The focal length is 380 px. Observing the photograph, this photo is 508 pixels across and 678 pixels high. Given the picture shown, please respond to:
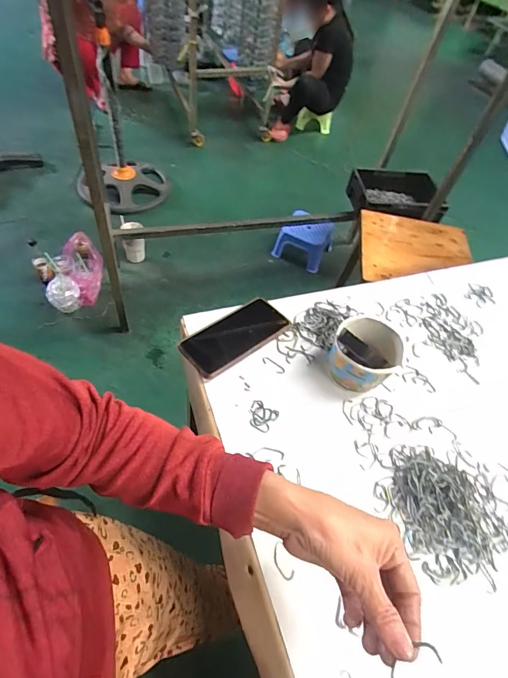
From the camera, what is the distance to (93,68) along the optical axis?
204.9 centimetres

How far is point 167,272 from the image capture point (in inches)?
71.67

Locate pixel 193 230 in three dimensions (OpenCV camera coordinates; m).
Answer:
(-0.230, -0.410, 1.425)

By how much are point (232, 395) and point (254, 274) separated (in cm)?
118.5

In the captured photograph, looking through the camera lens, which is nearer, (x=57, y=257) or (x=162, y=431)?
(x=162, y=431)

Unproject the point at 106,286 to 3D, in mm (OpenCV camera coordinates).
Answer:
(-633, -224, 1594)

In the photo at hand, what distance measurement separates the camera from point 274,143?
252.9cm

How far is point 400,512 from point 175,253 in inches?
64.63

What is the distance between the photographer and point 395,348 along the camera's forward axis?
521 mm

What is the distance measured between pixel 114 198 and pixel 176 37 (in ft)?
3.770

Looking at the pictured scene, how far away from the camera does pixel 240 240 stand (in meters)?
1.887

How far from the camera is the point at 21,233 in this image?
171.6 centimetres

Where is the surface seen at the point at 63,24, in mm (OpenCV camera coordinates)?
(-393, -648, 760)

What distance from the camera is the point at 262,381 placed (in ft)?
1.788

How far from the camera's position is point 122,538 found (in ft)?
1.559

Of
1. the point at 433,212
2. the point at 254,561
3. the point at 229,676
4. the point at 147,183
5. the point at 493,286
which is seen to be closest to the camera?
the point at 254,561

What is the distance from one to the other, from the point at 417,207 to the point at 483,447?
1.190 m

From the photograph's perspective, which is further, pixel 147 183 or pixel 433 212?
pixel 147 183

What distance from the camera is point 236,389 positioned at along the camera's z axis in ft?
1.748

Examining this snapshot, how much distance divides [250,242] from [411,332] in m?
1.364

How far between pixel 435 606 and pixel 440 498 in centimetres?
11.1

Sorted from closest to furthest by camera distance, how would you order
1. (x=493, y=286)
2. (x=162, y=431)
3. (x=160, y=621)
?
(x=162, y=431)
(x=160, y=621)
(x=493, y=286)

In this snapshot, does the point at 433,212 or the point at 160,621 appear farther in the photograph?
the point at 433,212
